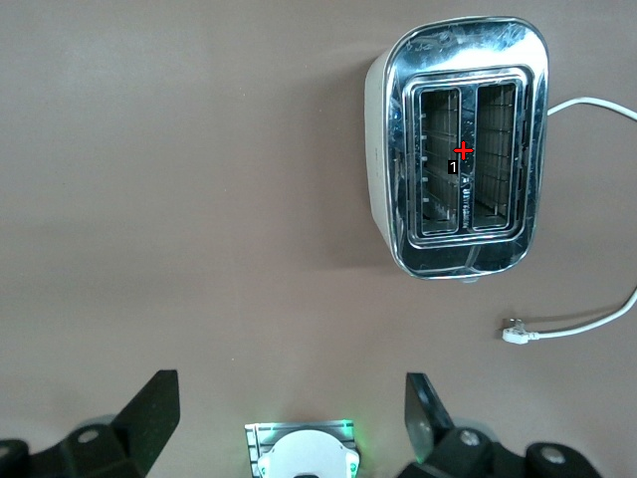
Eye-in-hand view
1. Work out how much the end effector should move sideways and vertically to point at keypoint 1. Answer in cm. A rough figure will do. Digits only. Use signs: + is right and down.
(15, -12)
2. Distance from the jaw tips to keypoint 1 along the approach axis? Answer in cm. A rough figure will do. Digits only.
22
